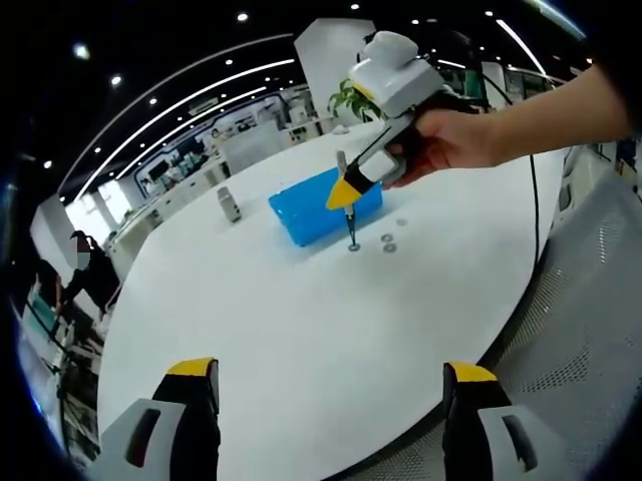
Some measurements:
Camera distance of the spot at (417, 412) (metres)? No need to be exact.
0.12
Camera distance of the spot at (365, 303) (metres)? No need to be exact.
0.21
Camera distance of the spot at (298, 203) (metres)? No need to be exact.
0.38
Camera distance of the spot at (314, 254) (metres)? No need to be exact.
0.29
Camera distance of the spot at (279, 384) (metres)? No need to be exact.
0.17
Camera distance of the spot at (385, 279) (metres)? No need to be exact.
0.23
